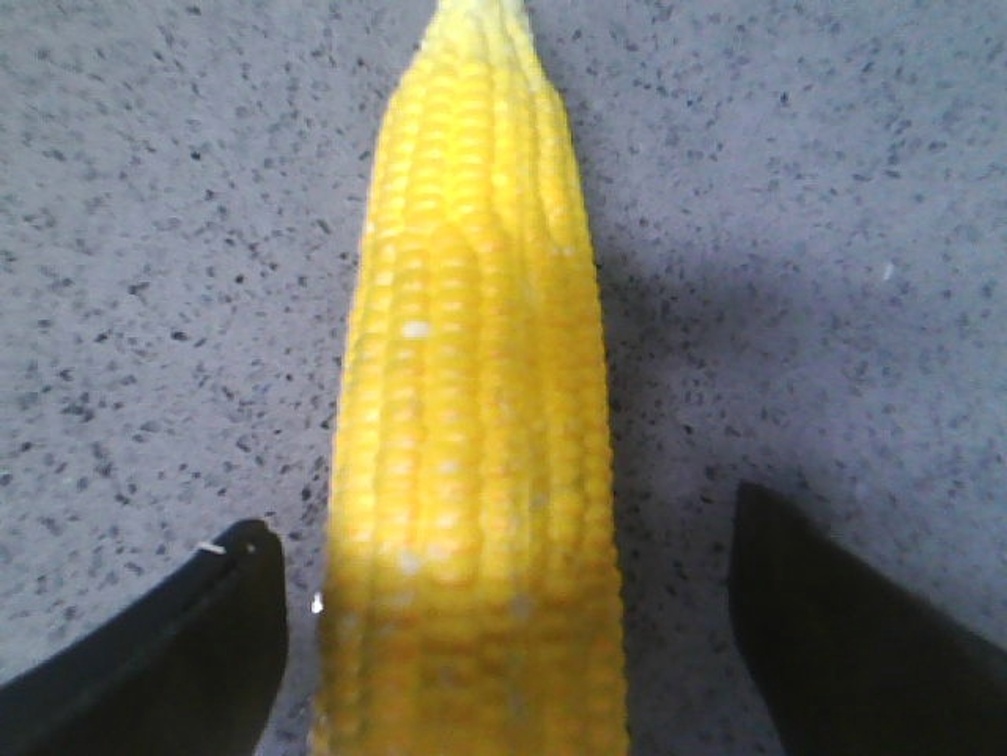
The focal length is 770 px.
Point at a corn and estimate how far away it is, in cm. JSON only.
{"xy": [474, 613], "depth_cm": 11.3}
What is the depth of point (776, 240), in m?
0.185
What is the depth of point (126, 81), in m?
0.183
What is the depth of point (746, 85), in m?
0.195
